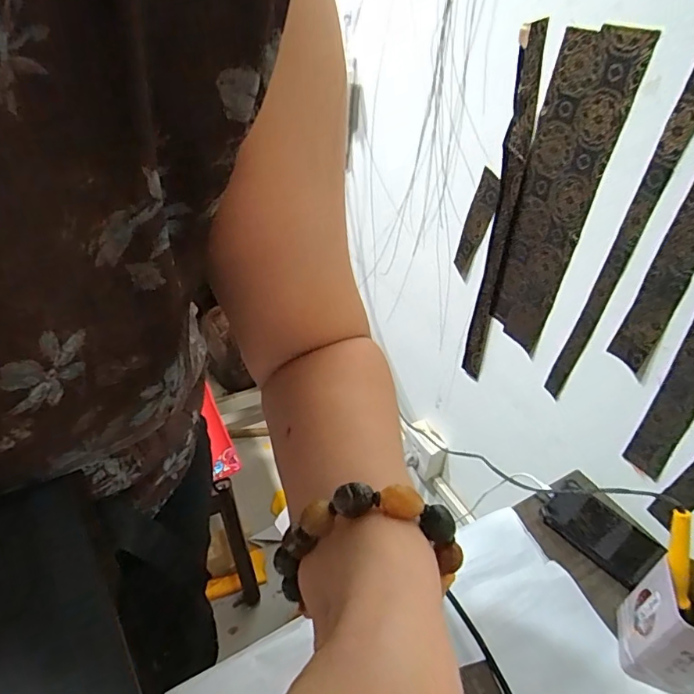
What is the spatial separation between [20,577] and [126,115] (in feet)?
0.565

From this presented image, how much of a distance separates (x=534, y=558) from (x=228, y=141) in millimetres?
567

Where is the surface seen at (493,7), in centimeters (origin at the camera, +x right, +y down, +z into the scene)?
(19.7, -45.7, 65.8)

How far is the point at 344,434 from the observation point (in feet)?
0.810

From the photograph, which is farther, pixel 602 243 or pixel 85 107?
pixel 602 243

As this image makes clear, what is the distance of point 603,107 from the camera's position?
0.546 meters

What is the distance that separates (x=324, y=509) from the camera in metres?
0.193

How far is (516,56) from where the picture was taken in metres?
0.629

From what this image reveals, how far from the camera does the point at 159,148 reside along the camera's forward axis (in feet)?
0.590

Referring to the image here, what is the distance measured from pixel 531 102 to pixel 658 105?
166 millimetres

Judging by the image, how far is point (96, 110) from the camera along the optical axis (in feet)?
0.547

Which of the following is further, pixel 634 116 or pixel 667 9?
pixel 634 116

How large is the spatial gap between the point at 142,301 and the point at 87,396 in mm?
48

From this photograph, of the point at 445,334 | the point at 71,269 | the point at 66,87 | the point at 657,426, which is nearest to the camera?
the point at 66,87

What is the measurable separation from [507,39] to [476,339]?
0.435 metres

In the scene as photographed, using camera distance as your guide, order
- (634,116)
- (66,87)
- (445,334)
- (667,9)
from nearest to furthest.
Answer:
(66,87), (667,9), (634,116), (445,334)

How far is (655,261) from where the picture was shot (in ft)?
1.783

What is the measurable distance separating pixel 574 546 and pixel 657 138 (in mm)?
469

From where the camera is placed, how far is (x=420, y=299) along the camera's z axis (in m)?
0.908

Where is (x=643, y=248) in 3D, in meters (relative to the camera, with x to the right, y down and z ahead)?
(0.336, -0.111, 0.554)

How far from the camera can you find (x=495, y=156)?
0.693m

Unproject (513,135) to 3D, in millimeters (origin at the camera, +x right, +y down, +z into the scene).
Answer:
(225, -286, 662)
